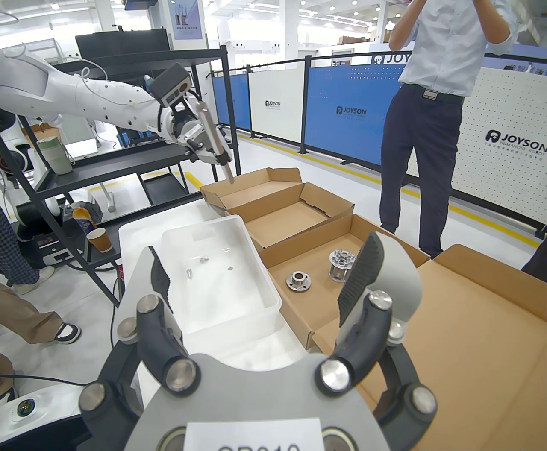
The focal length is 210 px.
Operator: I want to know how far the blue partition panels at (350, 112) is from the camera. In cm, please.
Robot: 216.4 cm.
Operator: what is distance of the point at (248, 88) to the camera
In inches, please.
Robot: 129.2 in.
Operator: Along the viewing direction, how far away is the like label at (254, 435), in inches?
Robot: 1.8 in.
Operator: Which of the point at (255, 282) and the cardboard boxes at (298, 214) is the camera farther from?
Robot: The cardboard boxes at (298, 214).
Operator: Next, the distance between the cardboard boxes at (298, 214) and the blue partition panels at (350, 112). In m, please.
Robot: 2.037 m.
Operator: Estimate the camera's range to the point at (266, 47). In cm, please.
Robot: 406.2 cm.
